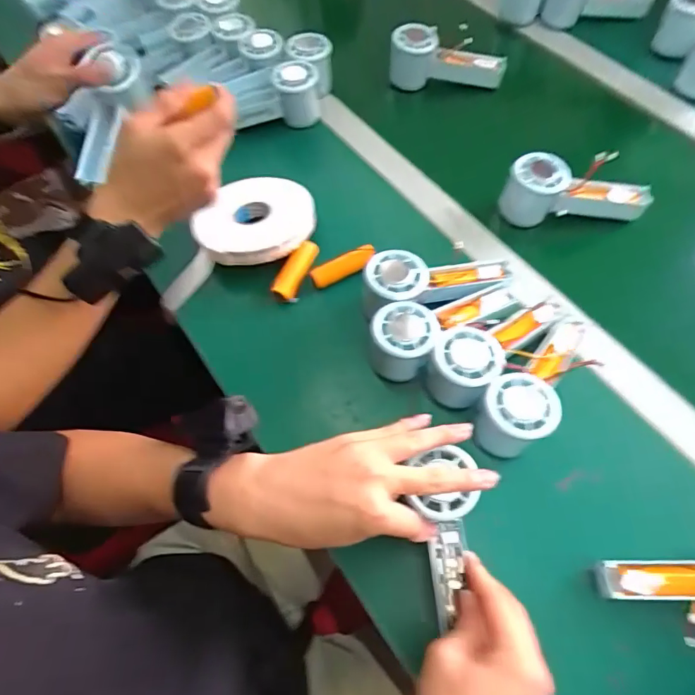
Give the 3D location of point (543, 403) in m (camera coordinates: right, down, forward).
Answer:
(0.160, 0.045, 0.380)

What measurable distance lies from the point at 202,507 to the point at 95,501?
0.402 ft

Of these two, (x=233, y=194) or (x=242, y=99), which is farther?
(x=242, y=99)

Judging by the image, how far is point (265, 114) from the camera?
61.8 centimetres

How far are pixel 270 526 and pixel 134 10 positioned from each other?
0.781 metres

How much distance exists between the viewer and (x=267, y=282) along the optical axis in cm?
51.8

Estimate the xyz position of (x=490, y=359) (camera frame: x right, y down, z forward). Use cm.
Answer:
(12.3, 1.0, 40.2)

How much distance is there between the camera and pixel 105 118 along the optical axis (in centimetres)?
54.3

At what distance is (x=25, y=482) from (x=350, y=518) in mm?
268

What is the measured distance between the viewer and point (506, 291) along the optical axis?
463mm

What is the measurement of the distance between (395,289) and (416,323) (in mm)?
41

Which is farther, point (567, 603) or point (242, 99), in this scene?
point (242, 99)

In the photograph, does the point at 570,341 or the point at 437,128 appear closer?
the point at 570,341

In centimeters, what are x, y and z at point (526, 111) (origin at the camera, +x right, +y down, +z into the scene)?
(36.2, -47.7, 95.2)

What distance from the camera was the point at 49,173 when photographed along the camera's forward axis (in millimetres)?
1208

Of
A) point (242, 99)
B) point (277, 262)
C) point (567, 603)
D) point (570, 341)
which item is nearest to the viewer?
point (567, 603)

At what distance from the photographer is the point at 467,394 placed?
0.405 meters

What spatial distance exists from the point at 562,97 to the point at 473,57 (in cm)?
34.3

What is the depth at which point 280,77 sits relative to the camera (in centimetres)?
59.7

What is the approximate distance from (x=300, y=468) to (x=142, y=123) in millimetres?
274

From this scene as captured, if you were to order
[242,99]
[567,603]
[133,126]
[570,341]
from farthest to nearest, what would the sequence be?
[242,99]
[570,341]
[567,603]
[133,126]

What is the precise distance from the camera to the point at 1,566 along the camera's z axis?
0.251 metres

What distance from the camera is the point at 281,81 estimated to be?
59.2 centimetres
